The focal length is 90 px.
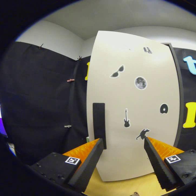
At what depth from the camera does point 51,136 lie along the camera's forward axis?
97.6 cm

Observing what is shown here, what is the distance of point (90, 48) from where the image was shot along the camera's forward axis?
4.631 ft

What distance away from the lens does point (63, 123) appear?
3.805ft

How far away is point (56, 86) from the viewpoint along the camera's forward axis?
3.769 feet

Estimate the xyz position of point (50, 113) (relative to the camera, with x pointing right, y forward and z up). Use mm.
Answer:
(-645, 1031, -218)

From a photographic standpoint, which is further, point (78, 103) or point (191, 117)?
point (78, 103)

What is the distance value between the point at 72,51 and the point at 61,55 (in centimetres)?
42.8

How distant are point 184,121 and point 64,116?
1.411 m

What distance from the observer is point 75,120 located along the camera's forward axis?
1.225 meters

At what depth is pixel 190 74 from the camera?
0.459 meters

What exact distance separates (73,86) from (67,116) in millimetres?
510

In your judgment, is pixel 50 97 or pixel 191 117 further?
pixel 50 97

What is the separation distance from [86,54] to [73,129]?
1.409 m

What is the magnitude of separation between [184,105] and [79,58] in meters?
1.768

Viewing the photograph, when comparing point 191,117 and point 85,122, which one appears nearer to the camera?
point 191,117

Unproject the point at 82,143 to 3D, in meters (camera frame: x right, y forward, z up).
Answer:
(-0.279, 1.139, -0.741)

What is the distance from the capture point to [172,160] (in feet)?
0.141

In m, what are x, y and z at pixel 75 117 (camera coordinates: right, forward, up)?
(-0.333, 1.230, -0.303)

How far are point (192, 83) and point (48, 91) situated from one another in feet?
5.277

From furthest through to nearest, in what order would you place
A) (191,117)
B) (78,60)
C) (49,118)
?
(78,60) > (49,118) > (191,117)

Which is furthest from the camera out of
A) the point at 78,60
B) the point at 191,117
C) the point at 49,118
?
the point at 78,60

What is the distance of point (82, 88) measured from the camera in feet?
4.031

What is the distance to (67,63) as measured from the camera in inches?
51.04
